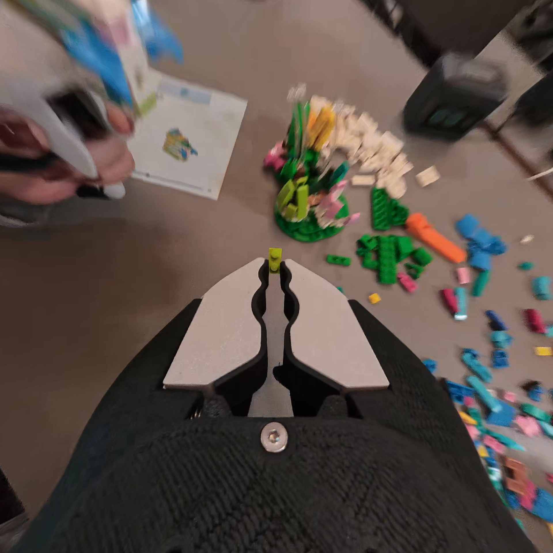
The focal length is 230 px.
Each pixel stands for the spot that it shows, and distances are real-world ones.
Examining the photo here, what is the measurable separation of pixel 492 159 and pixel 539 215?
0.09 m

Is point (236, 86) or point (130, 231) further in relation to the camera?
point (236, 86)

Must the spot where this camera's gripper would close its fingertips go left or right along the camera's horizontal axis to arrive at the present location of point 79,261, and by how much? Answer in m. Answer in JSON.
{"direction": "left", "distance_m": 0.166}

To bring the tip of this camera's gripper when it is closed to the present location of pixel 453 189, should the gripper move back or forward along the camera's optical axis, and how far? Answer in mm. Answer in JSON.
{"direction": "forward", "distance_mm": 130}

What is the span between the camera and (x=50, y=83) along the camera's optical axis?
0.07 metres

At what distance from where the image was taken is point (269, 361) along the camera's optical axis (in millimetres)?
202

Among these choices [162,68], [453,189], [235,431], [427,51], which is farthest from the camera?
[427,51]

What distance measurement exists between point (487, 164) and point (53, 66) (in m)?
0.41

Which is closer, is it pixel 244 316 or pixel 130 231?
pixel 244 316

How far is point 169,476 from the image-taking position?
0.145 ft

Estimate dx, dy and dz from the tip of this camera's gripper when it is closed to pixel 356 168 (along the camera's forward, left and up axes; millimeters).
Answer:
(117, -90, 114)

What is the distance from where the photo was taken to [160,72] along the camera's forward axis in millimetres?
250

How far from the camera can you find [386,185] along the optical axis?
0.25 m

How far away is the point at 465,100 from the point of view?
0.24m

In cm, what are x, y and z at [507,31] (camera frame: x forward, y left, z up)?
(155.0, -154.6, 163.4)

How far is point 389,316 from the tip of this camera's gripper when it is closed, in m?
0.15

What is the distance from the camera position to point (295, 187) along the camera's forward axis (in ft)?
0.63

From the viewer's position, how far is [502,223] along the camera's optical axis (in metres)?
0.28

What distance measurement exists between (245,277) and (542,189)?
416 millimetres

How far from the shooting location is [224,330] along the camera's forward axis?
0.08 meters

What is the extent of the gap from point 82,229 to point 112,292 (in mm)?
63

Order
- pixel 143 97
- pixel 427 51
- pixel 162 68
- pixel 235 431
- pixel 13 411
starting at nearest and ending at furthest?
pixel 235 431 < pixel 143 97 < pixel 13 411 < pixel 162 68 < pixel 427 51

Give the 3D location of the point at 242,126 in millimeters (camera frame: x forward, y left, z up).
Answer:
(251, 37, 163)

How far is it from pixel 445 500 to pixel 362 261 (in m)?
0.21

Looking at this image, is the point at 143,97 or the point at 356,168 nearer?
the point at 143,97

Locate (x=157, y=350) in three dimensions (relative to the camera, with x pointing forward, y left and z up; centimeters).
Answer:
(7.4, 3.8, -2.4)

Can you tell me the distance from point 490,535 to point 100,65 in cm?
12.4
